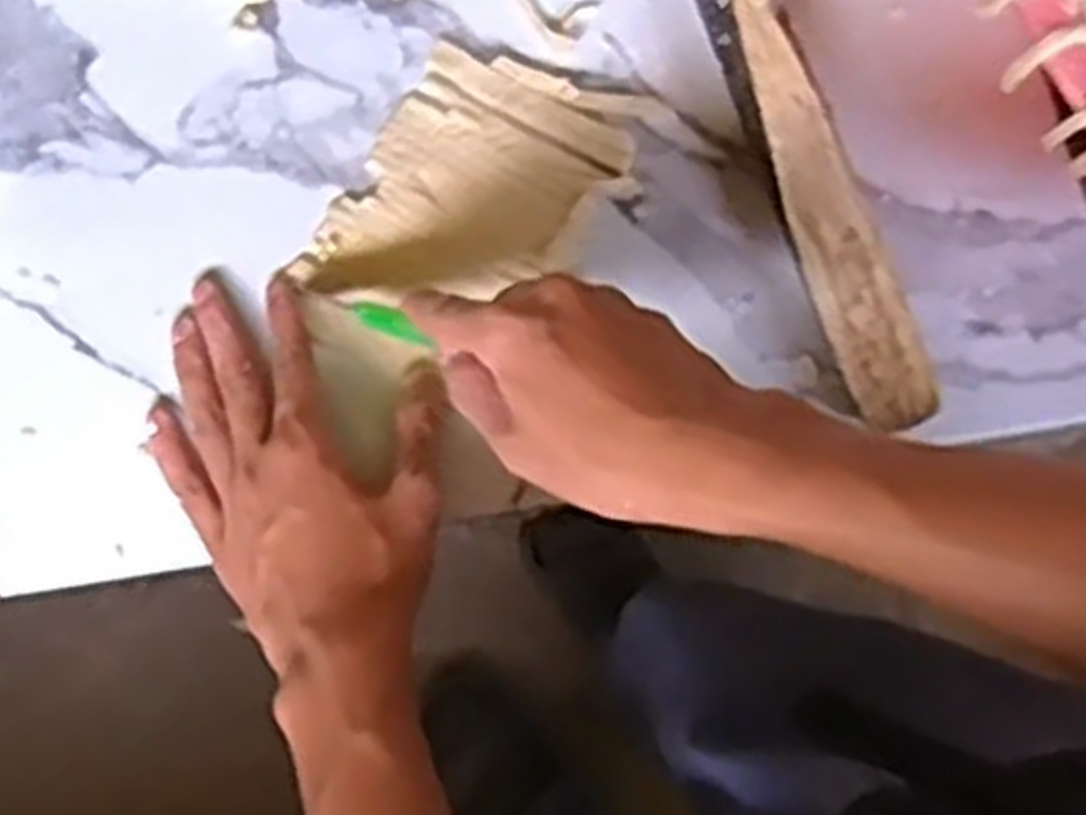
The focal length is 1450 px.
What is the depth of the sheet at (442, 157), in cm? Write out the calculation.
Edge pixels: (511, 57), (342, 304)
Actual size ≈ 13.4 cm
Size in the image = sqrt((511 - 342)^2 + (304 - 57)^2) = 299 px
Depth = focal length * actual size / size in the image = 1450 * 13.4 / 299 = 65.0 cm
